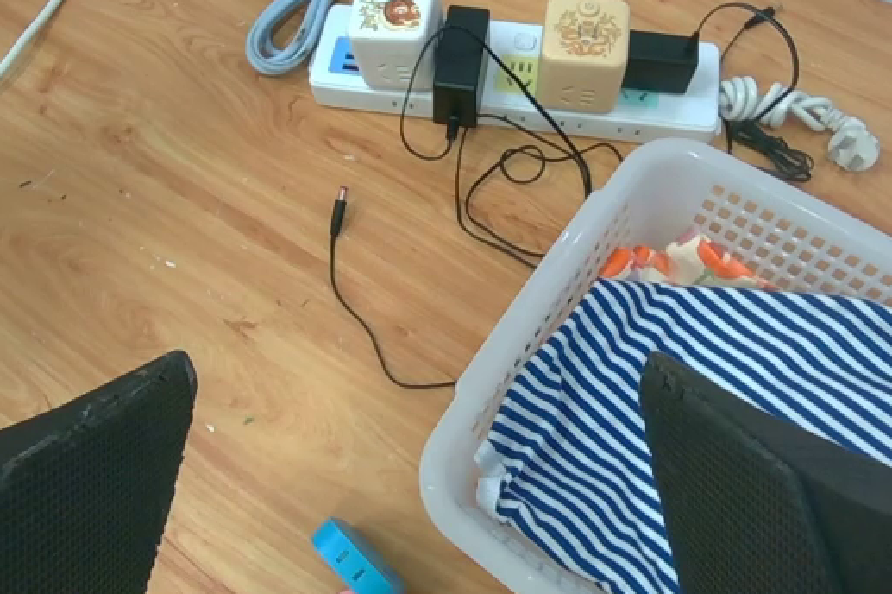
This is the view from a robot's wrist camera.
Query: Suppose the picture were reflected as in a mirror. Where would the blue plug sit relative to the gripper, right or left?
Result: right
Query: Does a leftward nudge carry the white basket at column 678, row 183 toward the centre or away from the centre of the image?
Result: toward the centre
Query: Hand placement for shoving the blue plug away from the gripper: left or right side of it, from the camera's view?
Result: right
